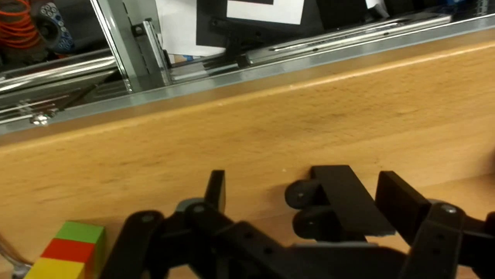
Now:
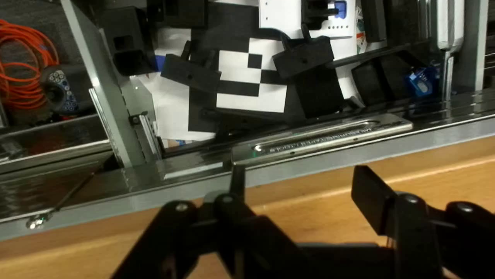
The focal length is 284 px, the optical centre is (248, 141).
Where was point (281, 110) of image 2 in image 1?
[298, 21]
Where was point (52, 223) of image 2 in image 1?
[58, 118]
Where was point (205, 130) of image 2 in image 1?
[214, 45]
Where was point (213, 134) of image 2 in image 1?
[223, 49]
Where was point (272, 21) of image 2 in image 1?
out of view
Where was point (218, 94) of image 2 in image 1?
[228, 2]
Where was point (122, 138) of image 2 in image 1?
[126, 47]
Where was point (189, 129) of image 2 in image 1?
[197, 43]
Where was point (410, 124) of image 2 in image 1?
[448, 17]
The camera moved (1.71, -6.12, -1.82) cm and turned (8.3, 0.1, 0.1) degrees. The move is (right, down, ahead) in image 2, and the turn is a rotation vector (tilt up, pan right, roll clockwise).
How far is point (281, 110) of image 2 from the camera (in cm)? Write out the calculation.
Match in image 1: (298, 21)
Lens distortion: small
Without the rotation = (298, 21) rotated by (-8.3, -0.1, -0.1) degrees = (295, 67)
Shift in y = 67 - 110 = -43 px
Pixels from centre = 67 - 141 = -74 px
Depth = (focal length * move down - pixels from centre * move ahead) / shift = (284 * (-6.12) - (-74) * (-1.82)) / (-43) = (-1738.08 - 134.68) / (-43) = -1872.76 / (-43) = 43.6 cm
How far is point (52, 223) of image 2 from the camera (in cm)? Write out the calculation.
Match in image 1: (58, 118)
Lens distortion: small
Without the rotation = (58, 118) rotated by (-8.3, -0.1, -0.1) degrees = (57, 160)
Shift in y = 160 - 223 = -63 px
Pixels from centre = 160 - 141 = 19 px
Depth = (focal length * move down - pixels from centre * move ahead) / shift = (284 * (-6.12) - 19 * (-1.82)) / (-63) = (-1738.08 - (-34.58)) / (-63) = -1703.5 / (-63) = 27.0 cm
